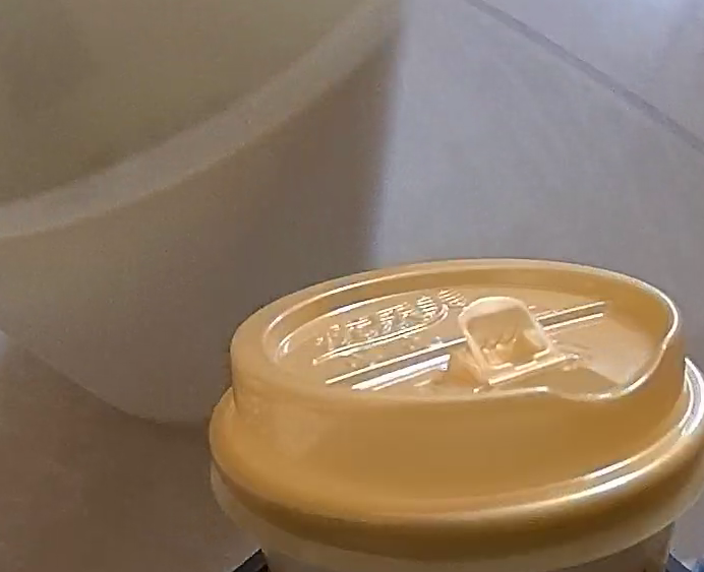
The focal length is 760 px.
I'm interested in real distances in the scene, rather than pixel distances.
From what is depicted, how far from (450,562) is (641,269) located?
420 mm

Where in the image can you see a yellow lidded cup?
(462, 399)

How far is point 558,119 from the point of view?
1.685 feet

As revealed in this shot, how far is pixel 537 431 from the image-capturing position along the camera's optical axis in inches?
3.31

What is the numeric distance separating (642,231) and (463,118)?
0.145m

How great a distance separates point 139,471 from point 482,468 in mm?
375

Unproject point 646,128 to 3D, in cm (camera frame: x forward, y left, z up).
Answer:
(50.9, -20.6, 11.8)

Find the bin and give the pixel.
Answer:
(213, 115)

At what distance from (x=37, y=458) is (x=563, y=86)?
0.433m

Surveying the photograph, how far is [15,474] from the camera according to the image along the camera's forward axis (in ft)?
1.385

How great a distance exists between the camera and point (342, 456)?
89mm

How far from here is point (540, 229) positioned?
476 millimetres

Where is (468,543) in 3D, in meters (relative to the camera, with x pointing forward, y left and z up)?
(0.081, -0.013, -0.029)

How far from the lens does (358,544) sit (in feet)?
0.280

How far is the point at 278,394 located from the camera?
9.4 cm

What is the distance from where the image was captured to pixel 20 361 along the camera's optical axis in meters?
0.453
